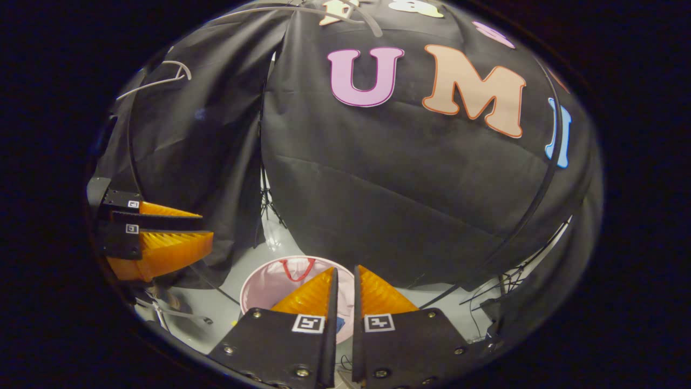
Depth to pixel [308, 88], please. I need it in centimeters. Approx. 52.4 cm
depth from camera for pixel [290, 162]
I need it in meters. Approx. 0.722 m
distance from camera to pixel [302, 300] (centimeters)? Approx. 8.7 cm
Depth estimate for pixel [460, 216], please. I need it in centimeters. Approx. 51.1 cm
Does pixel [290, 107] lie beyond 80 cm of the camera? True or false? False
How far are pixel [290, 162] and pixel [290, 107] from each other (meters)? Approx. 0.279 m
